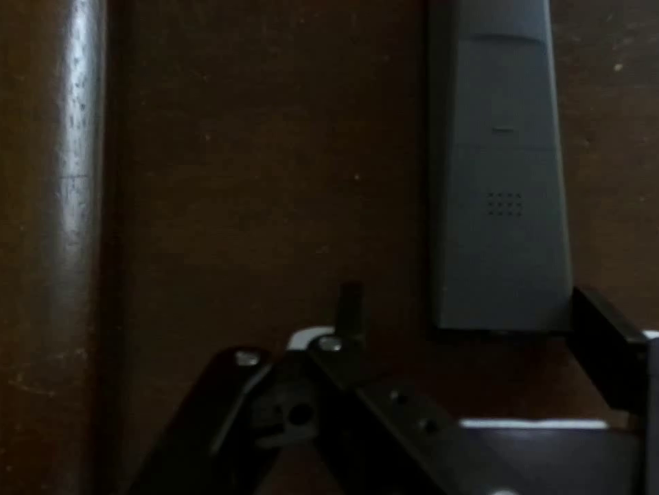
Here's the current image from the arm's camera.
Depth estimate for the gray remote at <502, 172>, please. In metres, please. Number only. 0.16
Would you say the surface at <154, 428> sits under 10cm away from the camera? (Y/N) N
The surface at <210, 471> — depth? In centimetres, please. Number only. 8
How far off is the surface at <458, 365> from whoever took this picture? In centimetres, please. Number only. 16
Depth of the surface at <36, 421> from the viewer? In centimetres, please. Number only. 15
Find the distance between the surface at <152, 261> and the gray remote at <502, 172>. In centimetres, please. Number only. 12
